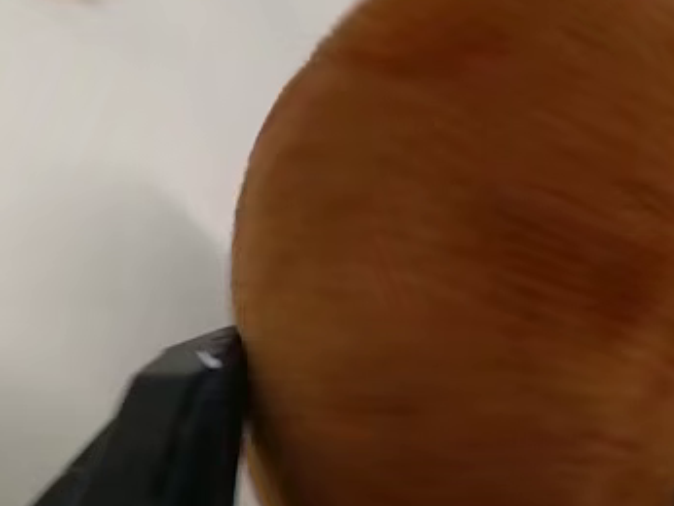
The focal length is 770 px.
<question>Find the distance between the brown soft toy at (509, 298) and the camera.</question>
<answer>I'd estimate 6.6 cm.</answer>
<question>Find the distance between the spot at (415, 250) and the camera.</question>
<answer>I'd estimate 7.1 cm.</answer>
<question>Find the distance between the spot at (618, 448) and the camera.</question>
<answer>I'd estimate 6.3 cm.</answer>
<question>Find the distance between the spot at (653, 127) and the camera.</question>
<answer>I'd estimate 6.3 cm.</answer>
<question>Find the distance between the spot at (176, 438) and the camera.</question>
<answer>I'd estimate 7.1 cm.</answer>
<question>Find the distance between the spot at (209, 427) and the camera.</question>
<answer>I'd estimate 7.7 cm.</answer>
